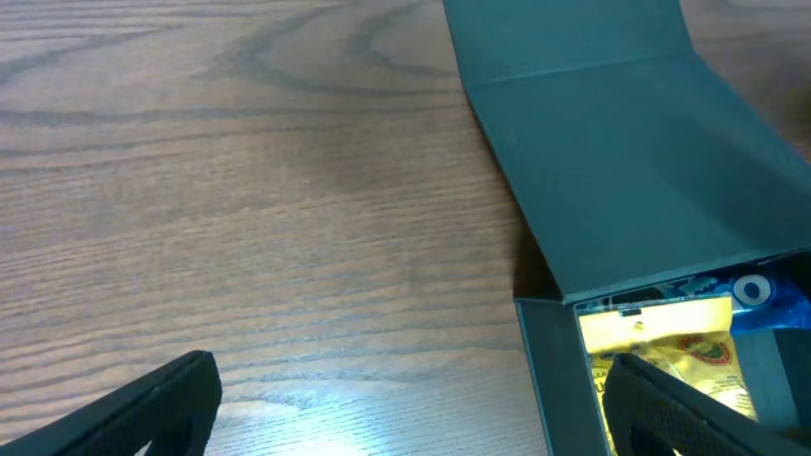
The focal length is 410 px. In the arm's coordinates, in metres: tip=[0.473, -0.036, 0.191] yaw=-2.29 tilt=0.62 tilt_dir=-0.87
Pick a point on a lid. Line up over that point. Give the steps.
Lid: at (660, 183)
Where the gripper would land: (377, 320)
Gap right in the image ≈ 0.176 m
Gap up in the image ≈ 0.089 m
Image right, in the arm's axes = (cos(yaw), sin(yaw)) = (cos(-2.29), sin(-2.29)) = (-0.659, -0.752)
Image up, in the arm's axes = (-sin(yaw), cos(yaw)) = (0.752, -0.659)
Move = gap right · image right + gap up · image up = 0.176 · (-0.659, -0.752) + 0.089 · (0.752, -0.659) = (-0.049, -0.191) m
Target = tip + move = (0.473, -0.036) + (-0.049, -0.191) = (0.424, -0.227) m
Distance to move = √((-0.049)² + (-0.191)²) = 0.197 m
Lined up before the move (within 0.02 m)? 0.197 ≥ 0.02, so no
